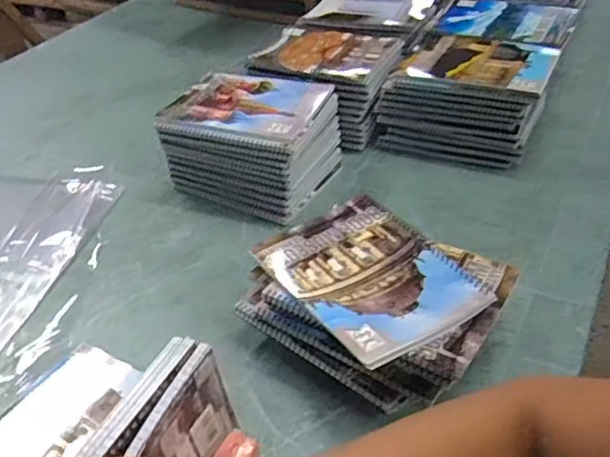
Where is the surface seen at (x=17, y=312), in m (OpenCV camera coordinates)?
(-0.336, 0.098, 0.703)

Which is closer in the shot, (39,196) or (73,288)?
(73,288)

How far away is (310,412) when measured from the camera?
573mm

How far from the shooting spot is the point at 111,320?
2.238 feet

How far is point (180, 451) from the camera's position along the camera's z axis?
15.65 inches

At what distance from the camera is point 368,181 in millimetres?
878

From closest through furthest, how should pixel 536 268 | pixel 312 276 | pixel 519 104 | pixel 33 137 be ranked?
pixel 312 276 → pixel 536 268 → pixel 519 104 → pixel 33 137

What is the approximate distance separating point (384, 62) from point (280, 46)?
17.8 centimetres

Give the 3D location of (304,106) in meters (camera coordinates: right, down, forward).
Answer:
(-0.001, -0.163, 0.806)

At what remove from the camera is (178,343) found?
0.409 meters

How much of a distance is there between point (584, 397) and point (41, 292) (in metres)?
0.605

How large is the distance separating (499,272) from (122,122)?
756mm

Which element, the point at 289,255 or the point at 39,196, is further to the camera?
the point at 39,196

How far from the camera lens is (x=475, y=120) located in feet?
2.812

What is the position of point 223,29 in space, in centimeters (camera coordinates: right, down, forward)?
(-20.0, -48.6, 147.5)

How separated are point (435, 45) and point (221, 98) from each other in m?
0.351

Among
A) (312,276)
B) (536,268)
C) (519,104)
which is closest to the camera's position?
(312,276)

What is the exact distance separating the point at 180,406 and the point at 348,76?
647 millimetres

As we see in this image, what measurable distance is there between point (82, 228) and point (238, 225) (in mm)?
214

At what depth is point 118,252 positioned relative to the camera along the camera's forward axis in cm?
78.5

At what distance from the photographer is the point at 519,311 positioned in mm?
657

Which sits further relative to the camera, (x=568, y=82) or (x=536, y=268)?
(x=568, y=82)

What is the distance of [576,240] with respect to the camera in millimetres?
736
